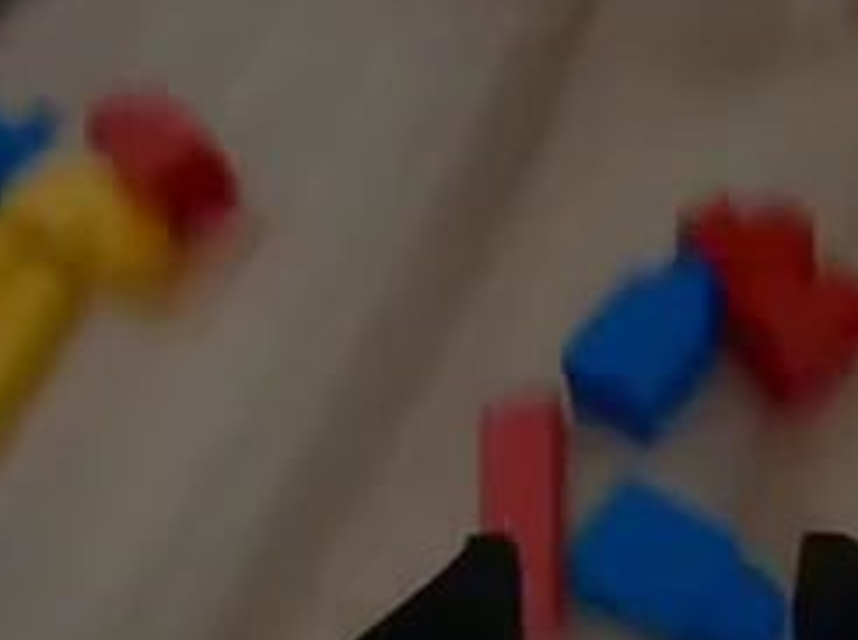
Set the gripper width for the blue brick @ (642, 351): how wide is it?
0.037 meters
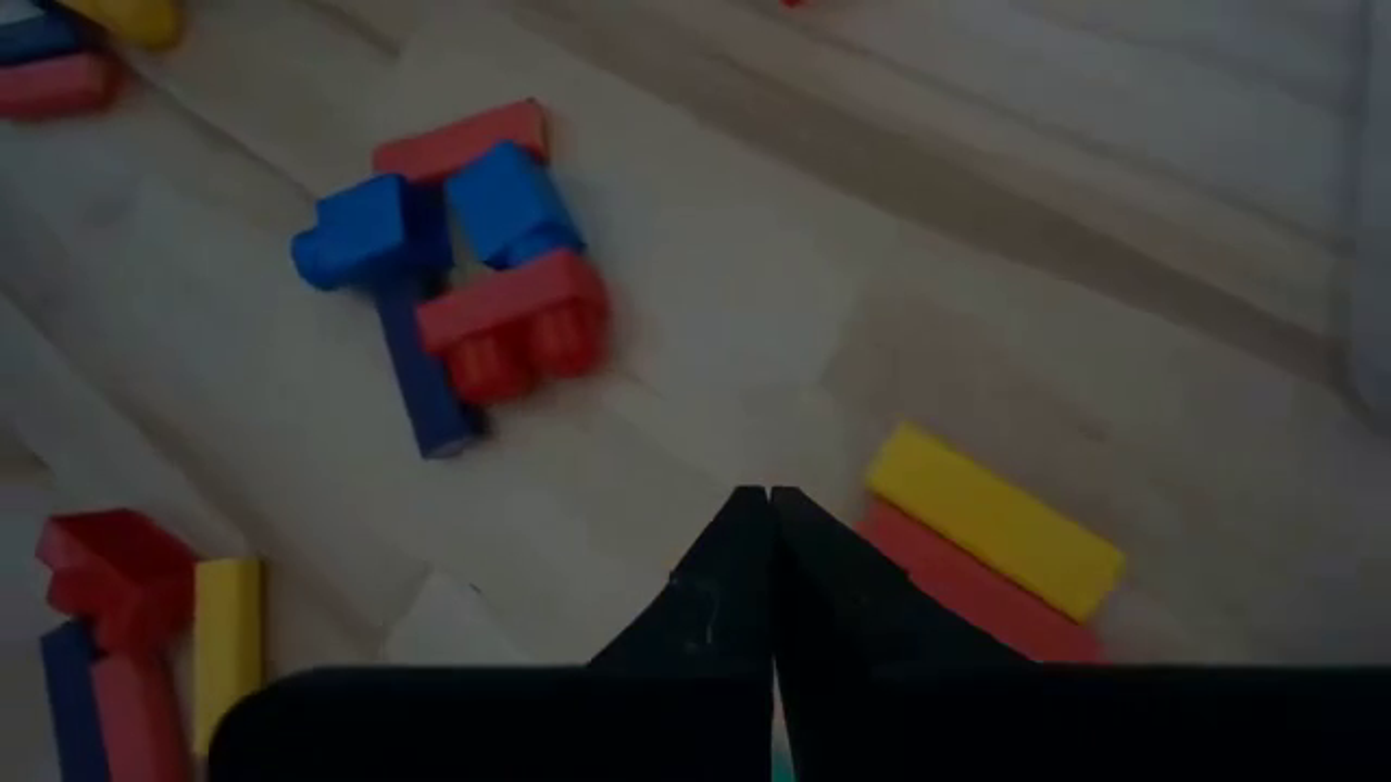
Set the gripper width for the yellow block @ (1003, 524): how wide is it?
0.023 meters
